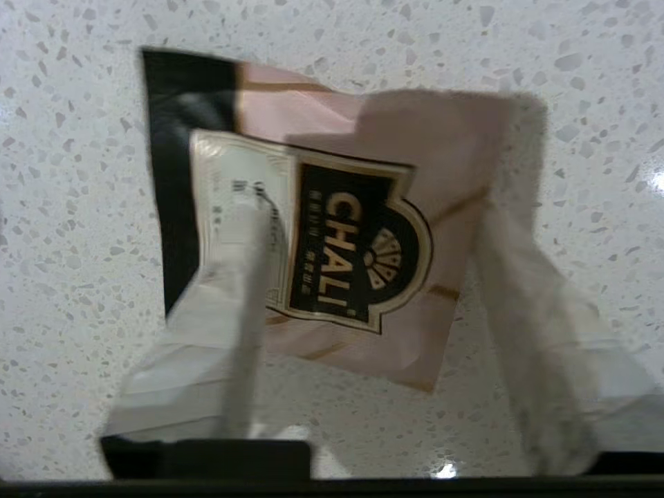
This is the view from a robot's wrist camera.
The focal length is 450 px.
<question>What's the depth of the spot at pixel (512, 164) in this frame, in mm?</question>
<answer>105 millimeters</answer>
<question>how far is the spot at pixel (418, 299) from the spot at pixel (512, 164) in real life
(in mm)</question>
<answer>41 millimeters</answer>
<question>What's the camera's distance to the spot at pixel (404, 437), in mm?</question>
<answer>151 millimeters</answer>
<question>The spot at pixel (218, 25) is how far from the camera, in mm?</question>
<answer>99 millimeters</answer>
